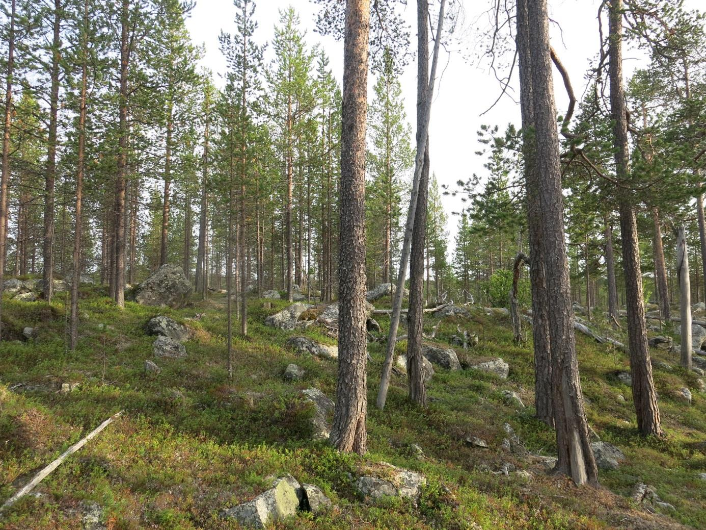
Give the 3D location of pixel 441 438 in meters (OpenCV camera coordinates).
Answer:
(2.23, 4.37, 8.72)

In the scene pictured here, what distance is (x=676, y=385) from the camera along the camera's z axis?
1404 centimetres

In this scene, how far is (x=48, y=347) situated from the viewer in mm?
10930

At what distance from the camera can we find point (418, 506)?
5.50 m

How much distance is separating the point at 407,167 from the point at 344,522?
26.7 meters

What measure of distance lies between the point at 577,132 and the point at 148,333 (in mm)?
16362

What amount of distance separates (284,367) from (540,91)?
1134cm

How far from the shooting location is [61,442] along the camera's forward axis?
19.5 feet

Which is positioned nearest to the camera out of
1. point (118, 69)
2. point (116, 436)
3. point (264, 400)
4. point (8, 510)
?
point (8, 510)

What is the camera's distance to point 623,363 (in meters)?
16.2

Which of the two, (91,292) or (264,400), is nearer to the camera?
(264,400)

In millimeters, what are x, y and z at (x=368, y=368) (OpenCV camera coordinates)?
(587, 4038, 13484)

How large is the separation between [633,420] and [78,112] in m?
21.6

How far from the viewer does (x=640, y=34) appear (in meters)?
10.5

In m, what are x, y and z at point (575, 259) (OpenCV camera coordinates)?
(16.20, -0.41, 25.11)

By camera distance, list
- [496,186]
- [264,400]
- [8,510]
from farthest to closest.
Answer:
[496,186], [264,400], [8,510]

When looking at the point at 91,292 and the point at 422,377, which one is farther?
the point at 91,292

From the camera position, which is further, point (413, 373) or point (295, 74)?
point (295, 74)

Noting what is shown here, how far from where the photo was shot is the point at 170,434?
22.9 ft

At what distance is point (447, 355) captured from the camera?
1512 cm

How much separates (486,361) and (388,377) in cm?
705

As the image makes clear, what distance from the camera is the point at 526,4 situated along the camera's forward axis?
10016 millimetres

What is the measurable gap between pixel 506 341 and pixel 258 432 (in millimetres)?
14483
